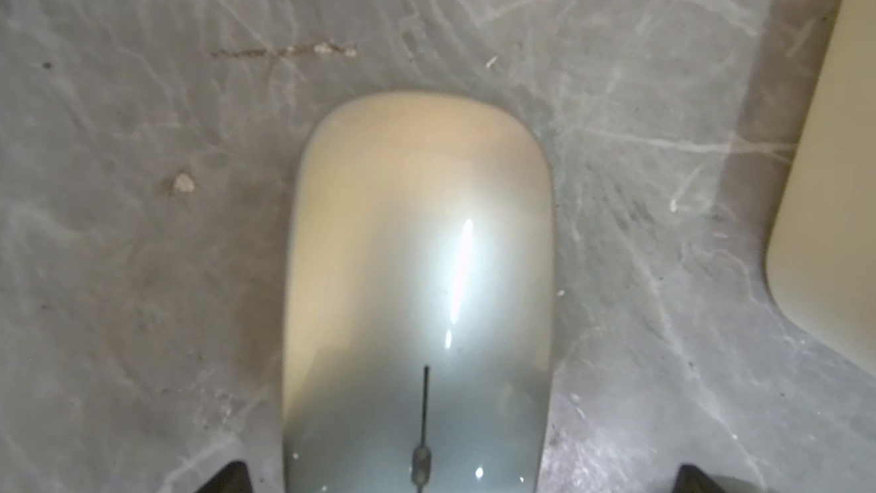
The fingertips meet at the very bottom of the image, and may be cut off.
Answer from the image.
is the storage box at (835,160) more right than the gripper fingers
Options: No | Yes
Yes
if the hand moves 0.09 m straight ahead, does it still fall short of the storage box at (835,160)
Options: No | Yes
No
